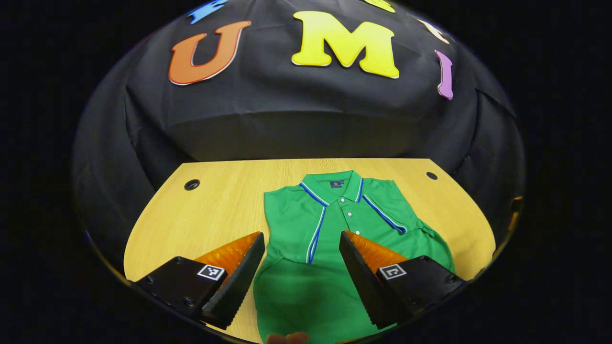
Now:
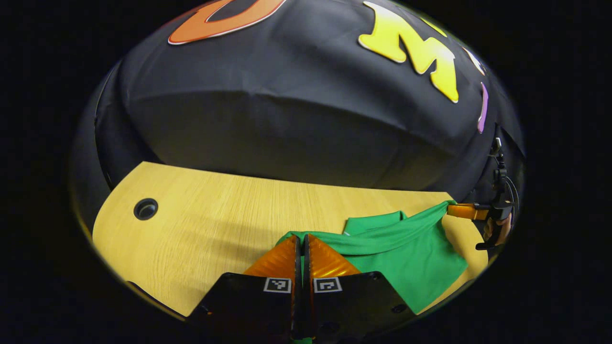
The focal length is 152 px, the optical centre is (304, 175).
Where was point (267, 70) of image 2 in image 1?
[246, 100]
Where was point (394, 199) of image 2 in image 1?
[355, 165]
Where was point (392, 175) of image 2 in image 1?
[348, 146]
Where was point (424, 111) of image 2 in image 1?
[358, 95]
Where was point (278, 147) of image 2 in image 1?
[264, 140]
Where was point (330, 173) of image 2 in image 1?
[299, 150]
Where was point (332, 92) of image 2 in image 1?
[282, 104]
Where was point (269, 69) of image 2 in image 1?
[246, 99]
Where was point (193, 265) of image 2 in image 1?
[220, 201]
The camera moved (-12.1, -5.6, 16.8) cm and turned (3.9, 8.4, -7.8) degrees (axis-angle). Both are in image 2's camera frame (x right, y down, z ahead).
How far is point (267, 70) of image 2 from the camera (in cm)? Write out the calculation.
Same point in image 1: (246, 100)
Lens distortion: too large to triangulate
Depth: about 16.5 cm
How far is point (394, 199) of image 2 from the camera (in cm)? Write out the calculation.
Same point in image 1: (355, 165)
Lens distortion: too large to triangulate
Depth: about 31.3 cm
